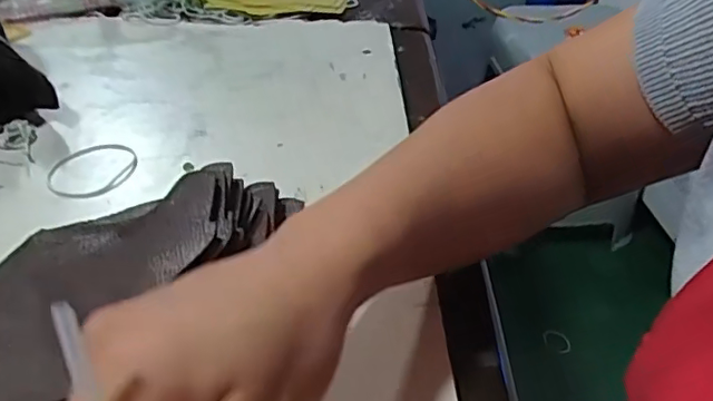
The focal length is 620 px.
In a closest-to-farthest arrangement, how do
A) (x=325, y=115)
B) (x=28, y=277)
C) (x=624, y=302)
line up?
(x=28, y=277) < (x=325, y=115) < (x=624, y=302)

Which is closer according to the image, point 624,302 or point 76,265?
point 76,265

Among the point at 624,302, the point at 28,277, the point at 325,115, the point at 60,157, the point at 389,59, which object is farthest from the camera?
the point at 624,302

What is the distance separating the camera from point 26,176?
1.315 feet

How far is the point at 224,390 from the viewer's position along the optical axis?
17.5 centimetres

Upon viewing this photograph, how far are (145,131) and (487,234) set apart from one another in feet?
0.867

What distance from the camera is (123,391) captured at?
0.540ft

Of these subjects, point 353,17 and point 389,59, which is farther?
point 353,17

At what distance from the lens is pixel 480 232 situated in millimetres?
295

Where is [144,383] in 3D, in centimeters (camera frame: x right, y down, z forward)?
(-5.7, 4.9, 16.6)

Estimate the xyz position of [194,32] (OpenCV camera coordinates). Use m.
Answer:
(-0.150, -0.155, 0.576)

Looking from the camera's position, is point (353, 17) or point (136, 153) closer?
point (136, 153)

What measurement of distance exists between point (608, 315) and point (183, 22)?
38.97 inches

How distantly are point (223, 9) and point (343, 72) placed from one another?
0.164 m

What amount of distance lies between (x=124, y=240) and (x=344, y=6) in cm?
42.4

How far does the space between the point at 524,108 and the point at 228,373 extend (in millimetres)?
214

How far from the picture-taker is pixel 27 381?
239 millimetres

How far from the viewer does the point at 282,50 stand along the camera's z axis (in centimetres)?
54.1

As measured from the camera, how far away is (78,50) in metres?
0.547

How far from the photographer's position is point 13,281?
27.7cm

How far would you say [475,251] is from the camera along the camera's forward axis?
12.00 inches

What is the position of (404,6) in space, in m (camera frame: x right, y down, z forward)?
(0.052, -0.209, 0.667)

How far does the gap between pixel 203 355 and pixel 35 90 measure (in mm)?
355
